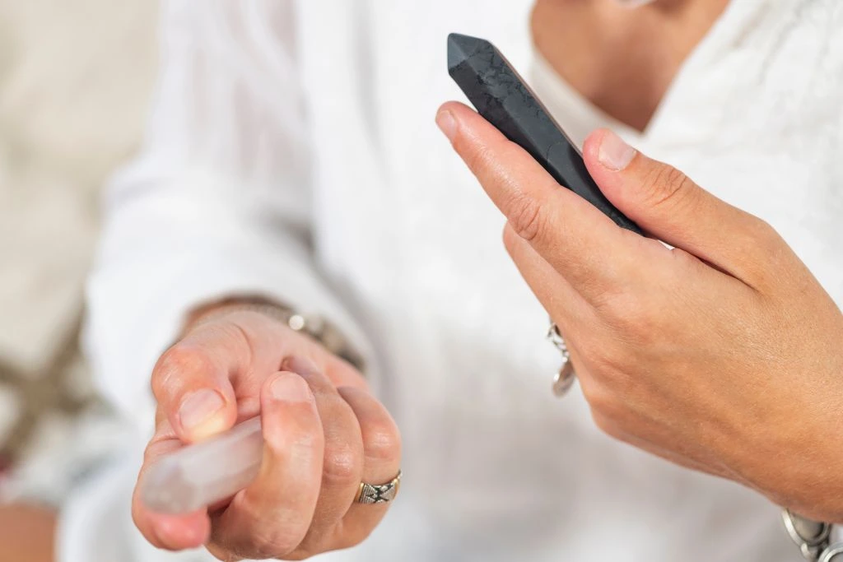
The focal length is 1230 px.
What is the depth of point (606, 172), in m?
0.29
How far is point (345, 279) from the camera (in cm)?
47.0
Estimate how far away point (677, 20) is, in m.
0.38
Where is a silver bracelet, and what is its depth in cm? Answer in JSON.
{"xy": [297, 325], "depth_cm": 41.3}
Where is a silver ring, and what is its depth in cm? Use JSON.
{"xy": [565, 365], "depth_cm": 35.8}
